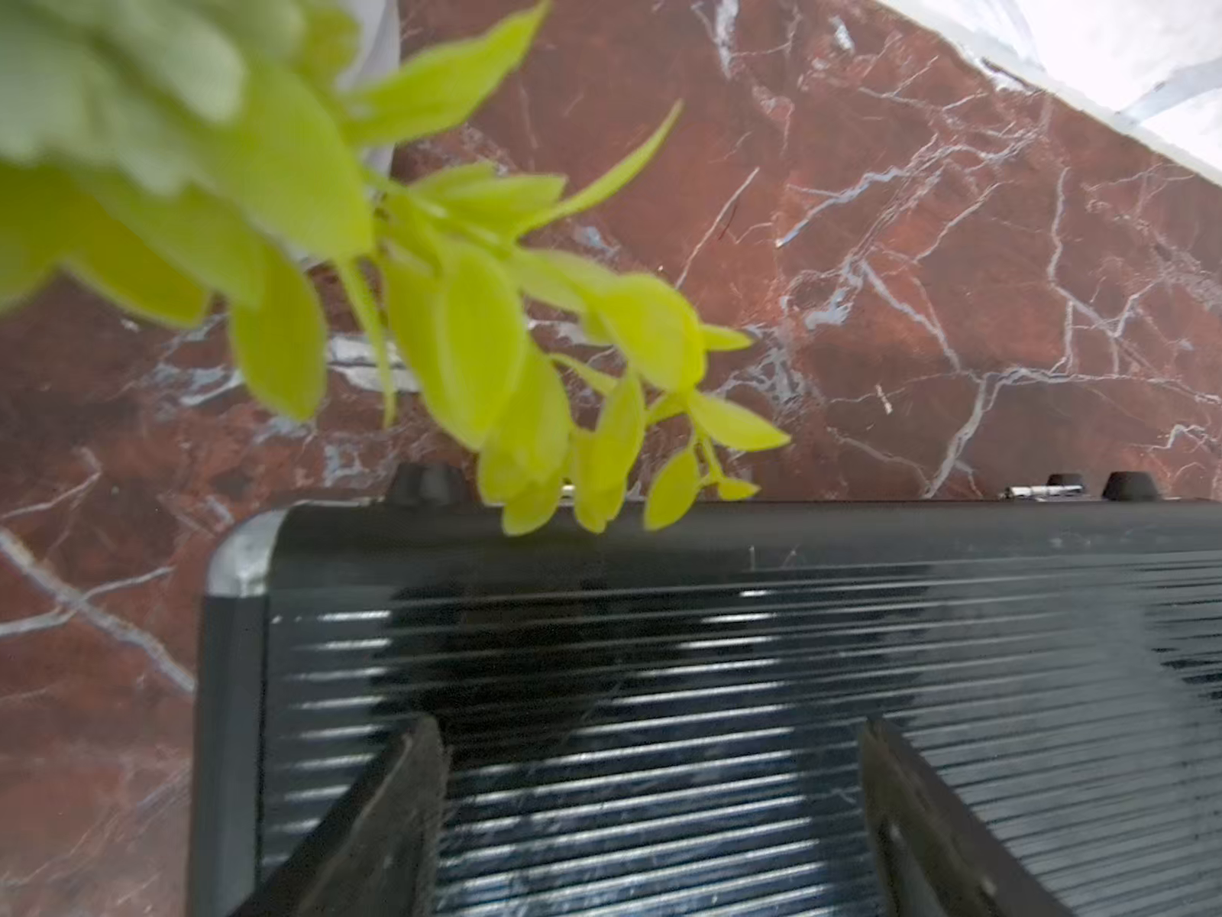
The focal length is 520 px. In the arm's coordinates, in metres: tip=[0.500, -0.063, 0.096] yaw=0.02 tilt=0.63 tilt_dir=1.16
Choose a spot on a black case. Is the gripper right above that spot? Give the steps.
Black case: at (647, 679)
Where the gripper would land: (654, 711)
Offset right in the picture ≈ -0.001 m
Offset up in the picture ≈ 0.006 m
Picture right, in the arm's axes = (cos(yaw), sin(yaw)) = (cos(0.02), sin(0.02)) = (1.000, 0.020)
Picture up, in the arm's axes = (-sin(yaw), cos(yaw)) = (-0.020, 1.000)
Move = offset right × picture right + offset up × picture up = -0.001 × (1.000, 0.020) + 0.006 × (-0.020, 1.000) = (-0.001, 0.006) m
Target = tip + move = (0.500, -0.063) + (-0.001, 0.006) = (0.499, -0.057) m
Length of the move = √((-0.001)² + 0.006²) = 0.006 m
Lined up (within 0.02 m)? 0.006 < 0.02, so yes
